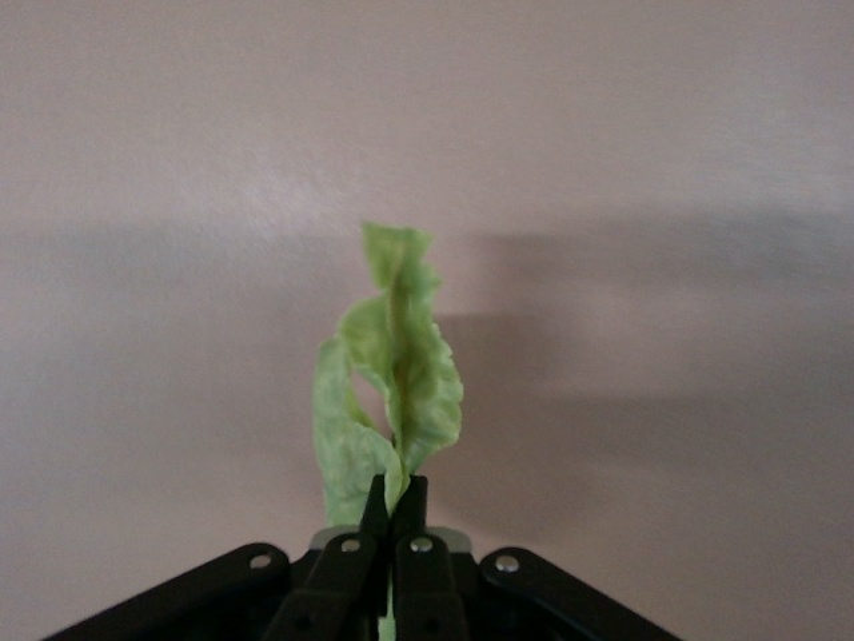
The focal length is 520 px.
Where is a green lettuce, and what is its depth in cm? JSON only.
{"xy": [387, 341], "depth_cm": 14.7}
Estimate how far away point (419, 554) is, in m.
0.113
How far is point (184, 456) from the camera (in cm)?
26.6
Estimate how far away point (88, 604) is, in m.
0.292
